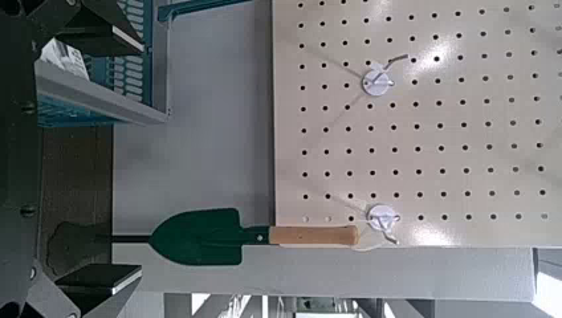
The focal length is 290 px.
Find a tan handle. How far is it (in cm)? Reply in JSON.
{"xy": [342, 235], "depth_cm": 28.2}
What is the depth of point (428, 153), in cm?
36.3
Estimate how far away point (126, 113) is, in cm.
26.2
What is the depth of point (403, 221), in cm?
36.2
